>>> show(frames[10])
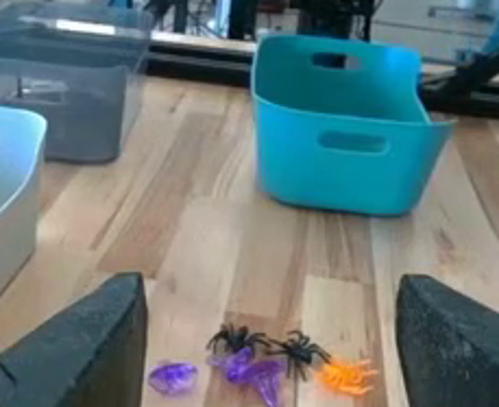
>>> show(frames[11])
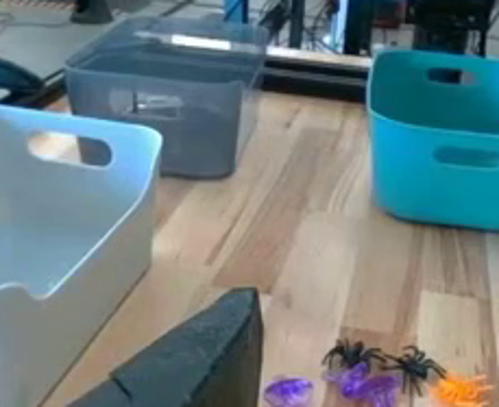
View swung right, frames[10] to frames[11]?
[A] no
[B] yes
[A]
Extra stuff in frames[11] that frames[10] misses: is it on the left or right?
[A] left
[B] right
[A]
